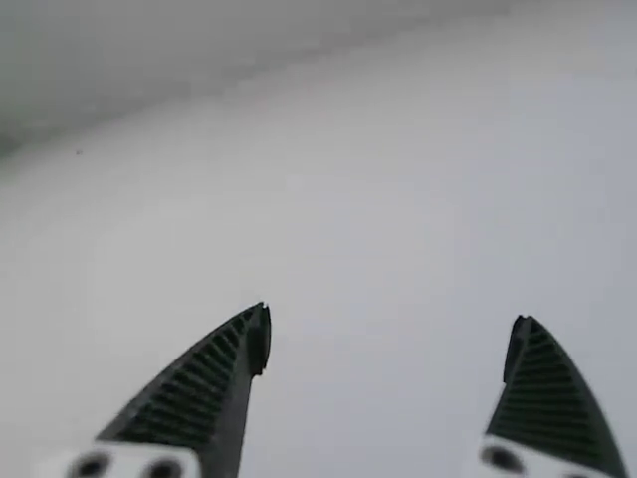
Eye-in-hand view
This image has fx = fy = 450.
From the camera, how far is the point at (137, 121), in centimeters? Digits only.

65.2

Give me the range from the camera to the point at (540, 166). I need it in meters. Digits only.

0.415

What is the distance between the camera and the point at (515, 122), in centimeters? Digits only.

46.3

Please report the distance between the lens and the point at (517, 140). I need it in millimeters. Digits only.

446

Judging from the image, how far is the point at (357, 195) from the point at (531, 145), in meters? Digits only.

0.173

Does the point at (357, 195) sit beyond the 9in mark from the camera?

Yes.

